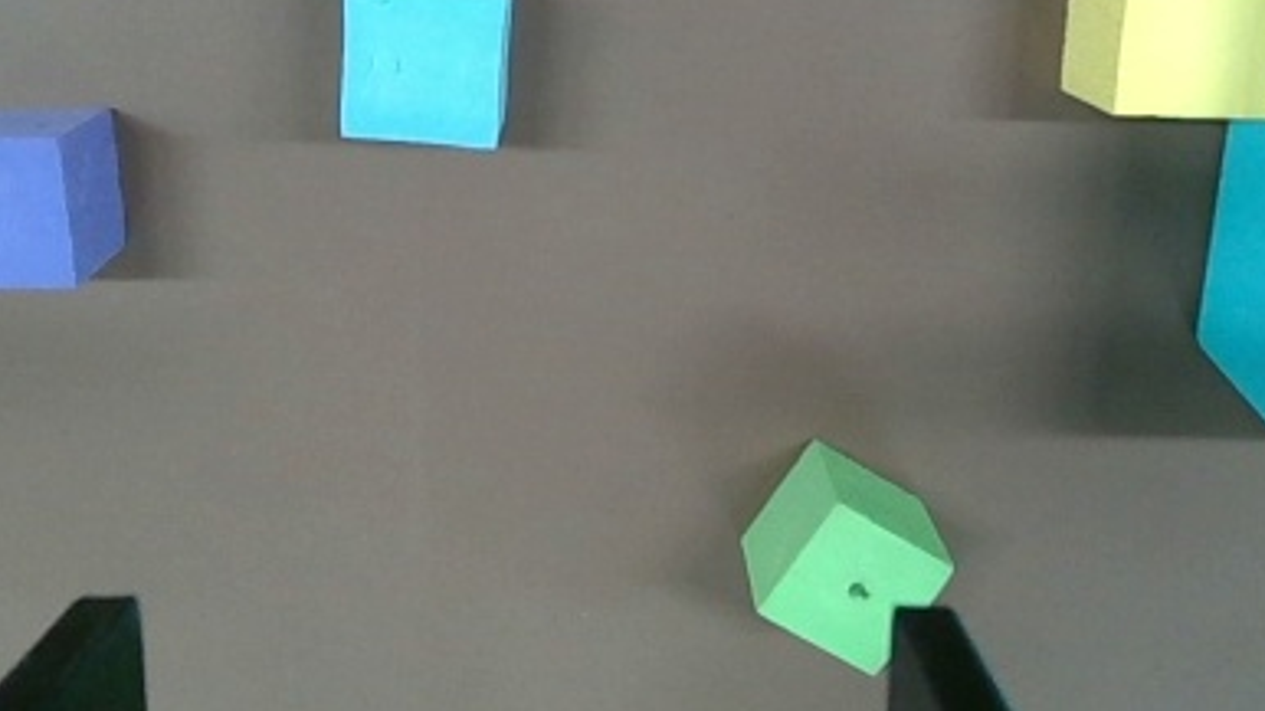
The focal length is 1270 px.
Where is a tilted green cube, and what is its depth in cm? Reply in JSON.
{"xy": [840, 542], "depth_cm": 51.9}
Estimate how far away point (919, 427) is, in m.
0.570
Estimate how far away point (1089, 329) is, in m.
0.560
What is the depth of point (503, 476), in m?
0.574
